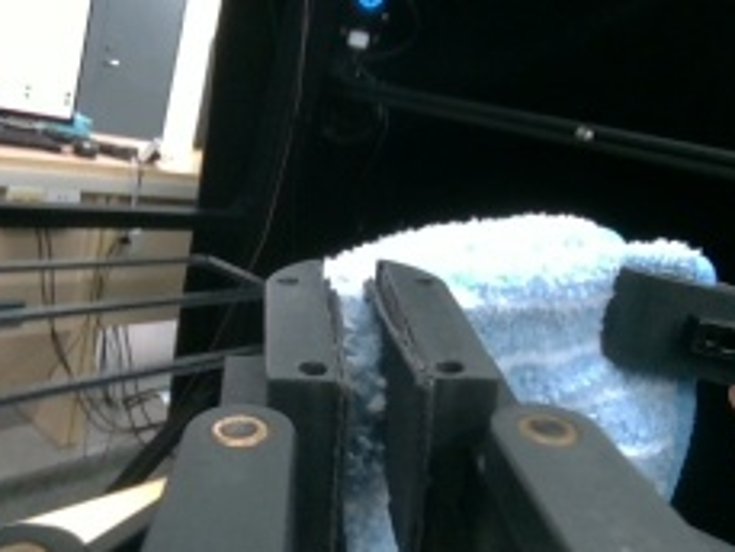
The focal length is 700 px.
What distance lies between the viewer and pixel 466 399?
0.260 feet

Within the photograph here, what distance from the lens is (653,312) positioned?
0.598 ft

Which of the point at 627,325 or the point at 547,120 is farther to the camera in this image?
the point at 547,120

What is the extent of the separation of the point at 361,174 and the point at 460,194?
0.815 ft

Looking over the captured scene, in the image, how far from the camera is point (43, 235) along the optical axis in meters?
1.469

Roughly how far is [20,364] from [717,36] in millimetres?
1681

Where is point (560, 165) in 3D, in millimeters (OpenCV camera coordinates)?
(332, -194, 1279)

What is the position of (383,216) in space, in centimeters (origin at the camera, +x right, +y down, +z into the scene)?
(2.9, -12.8, 152.6)

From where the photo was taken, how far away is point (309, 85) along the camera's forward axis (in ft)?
4.790

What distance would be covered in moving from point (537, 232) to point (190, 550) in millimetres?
147

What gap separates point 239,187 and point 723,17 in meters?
0.909

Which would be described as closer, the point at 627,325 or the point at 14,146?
the point at 627,325

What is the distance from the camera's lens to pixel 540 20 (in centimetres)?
129.6

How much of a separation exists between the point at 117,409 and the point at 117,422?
6.4 centimetres

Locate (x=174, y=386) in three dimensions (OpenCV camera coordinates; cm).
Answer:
(-45.1, 25.9, 158.1)

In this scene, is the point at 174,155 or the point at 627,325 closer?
the point at 627,325

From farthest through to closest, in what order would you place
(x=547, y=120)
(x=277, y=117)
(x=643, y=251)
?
1. (x=277, y=117)
2. (x=547, y=120)
3. (x=643, y=251)

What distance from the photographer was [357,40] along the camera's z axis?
1.488 metres

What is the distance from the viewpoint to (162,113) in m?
5.296

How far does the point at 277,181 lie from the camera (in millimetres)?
1471

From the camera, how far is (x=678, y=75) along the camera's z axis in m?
1.171

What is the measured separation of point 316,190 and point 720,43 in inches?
31.32

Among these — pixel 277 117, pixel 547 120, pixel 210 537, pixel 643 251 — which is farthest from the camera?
pixel 277 117
